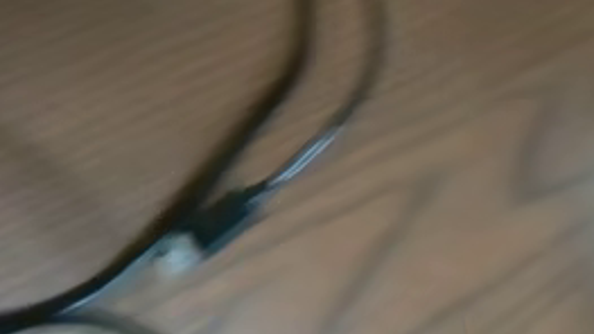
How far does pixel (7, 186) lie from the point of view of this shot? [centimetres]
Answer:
Approx. 26.0 centimetres.
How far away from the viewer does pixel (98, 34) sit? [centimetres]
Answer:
Approx. 27.4 centimetres.
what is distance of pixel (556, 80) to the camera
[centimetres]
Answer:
Approx. 36.8 centimetres.
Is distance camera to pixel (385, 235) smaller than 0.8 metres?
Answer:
Yes.
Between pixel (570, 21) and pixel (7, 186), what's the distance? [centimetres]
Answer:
Approx. 27.3 centimetres.
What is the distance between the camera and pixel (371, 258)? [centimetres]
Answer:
Approx. 31.6 centimetres.
